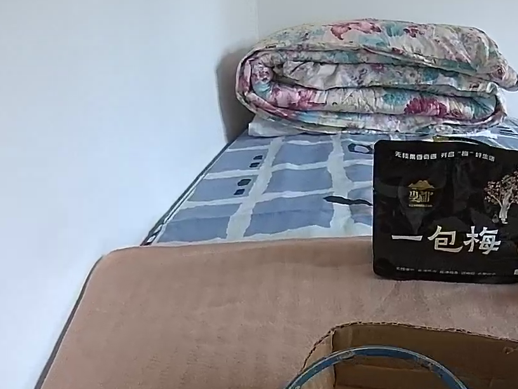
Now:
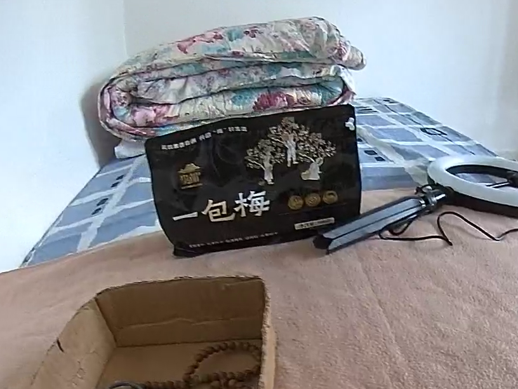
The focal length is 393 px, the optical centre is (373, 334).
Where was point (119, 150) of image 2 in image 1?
[254, 127]
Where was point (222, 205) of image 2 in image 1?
[451, 235]
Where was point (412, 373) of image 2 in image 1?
out of view
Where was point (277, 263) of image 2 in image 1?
[501, 311]
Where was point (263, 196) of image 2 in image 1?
[495, 234]
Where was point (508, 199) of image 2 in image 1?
out of view
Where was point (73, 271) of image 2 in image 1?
[238, 266]
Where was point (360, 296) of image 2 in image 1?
out of view
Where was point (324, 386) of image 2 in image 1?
out of view
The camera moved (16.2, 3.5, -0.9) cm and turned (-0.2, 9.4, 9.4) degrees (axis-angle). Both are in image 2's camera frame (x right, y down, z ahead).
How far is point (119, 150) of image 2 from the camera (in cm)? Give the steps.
Match in image 1: (254, 127)
Lens distortion: too large to triangulate
Estimated depth ~ 81.5 cm
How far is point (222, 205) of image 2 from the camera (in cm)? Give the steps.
Match in image 1: (451, 235)
Lens distortion: too large to triangulate
Estimated depth ~ 38.9 cm
